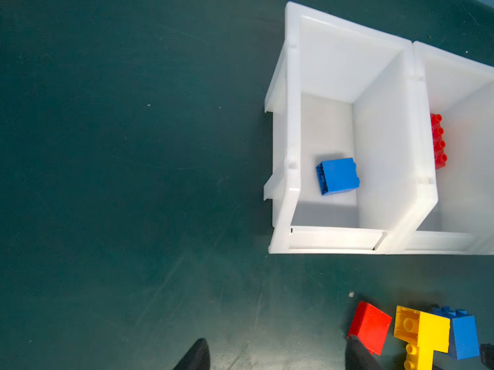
Would rotating the camera to the left push the sorted blue brick at pixel (337,175) further from the centre of view?
yes
Which side of the image has the sorted blue brick at pixel (337,175) in it, right or left?
right
Which way should I slide the picture under the crop box to centre the lone red brick at pixel (370,327), left or right?
left
